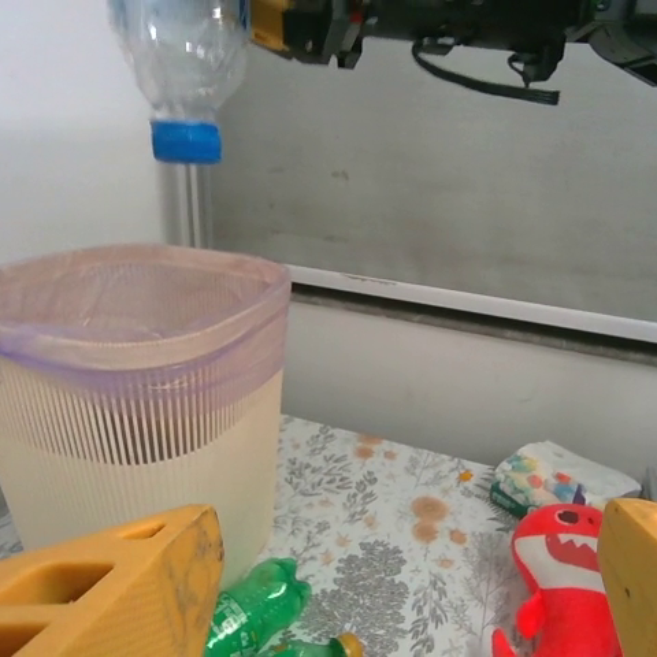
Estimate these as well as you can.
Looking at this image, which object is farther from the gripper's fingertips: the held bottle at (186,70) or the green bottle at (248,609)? The green bottle
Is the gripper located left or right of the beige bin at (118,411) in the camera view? Right
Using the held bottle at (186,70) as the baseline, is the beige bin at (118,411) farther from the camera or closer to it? Farther
